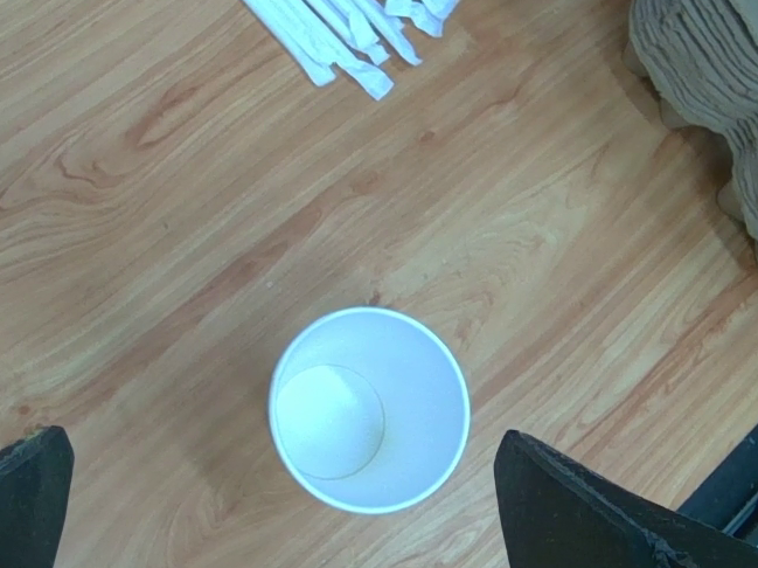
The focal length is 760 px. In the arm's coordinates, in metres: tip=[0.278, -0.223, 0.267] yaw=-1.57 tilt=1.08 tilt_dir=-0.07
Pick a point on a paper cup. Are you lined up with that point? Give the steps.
Paper cup: pixel (371, 411)
Going straight down, the gripper lands at: (215, 489)
Error right in the picture ≈ 0.083 m
Error up in the picture ≈ 0.043 m
Picture right, in the arm's axes = (cos(yaw), sin(yaw)) = (cos(-1.57), sin(-1.57)) = (0.001, -1.000)
Picture up, in the arm's axes = (-sin(yaw), cos(yaw)) = (1.000, 0.001)
Move = error right × picture right + error up × picture up = 0.083 × (0.001, -1.000) + 0.043 × (1.000, 0.001) = (0.043, -0.083) m
New position = tip + move = (0.278, -0.223) + (0.043, -0.083) = (0.321, -0.306) m
Length of the move = √(0.043² + (-0.083)²) = 0.093 m
Lined up (within 0.02 m)? 0.093 ≥ 0.02, so no
